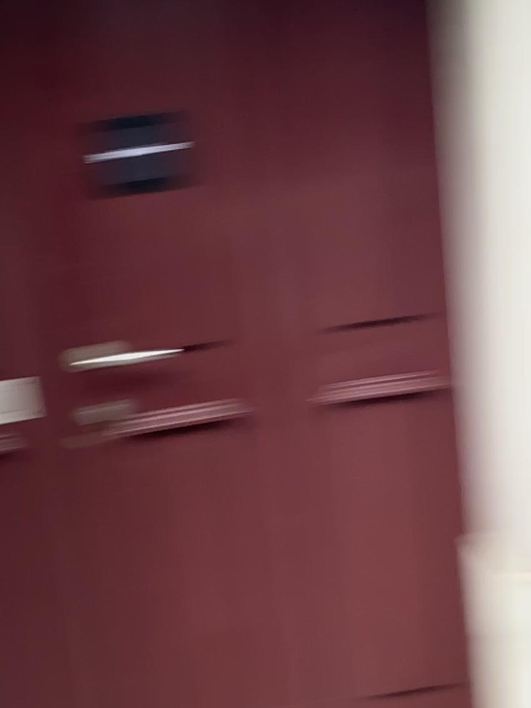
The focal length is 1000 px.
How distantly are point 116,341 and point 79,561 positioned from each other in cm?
45

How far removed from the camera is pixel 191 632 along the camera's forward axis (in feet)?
6.71

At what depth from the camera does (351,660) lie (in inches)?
83.4

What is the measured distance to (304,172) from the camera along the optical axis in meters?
1.93

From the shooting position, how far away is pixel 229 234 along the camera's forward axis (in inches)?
75.8

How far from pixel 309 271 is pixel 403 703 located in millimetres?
966

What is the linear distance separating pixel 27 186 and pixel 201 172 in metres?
0.32

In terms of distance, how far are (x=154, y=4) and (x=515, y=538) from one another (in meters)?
1.19

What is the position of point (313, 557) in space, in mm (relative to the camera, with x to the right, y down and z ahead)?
(100, 422, 2059)

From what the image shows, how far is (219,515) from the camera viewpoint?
201 cm

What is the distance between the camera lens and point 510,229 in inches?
70.6

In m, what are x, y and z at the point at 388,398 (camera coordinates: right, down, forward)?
(0.25, 0.09, 2.02)

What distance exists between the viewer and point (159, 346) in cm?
194

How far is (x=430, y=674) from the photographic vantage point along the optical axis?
7.06 feet

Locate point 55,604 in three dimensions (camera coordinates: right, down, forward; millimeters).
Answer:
(-418, 500, 1987)

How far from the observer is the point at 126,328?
1921mm
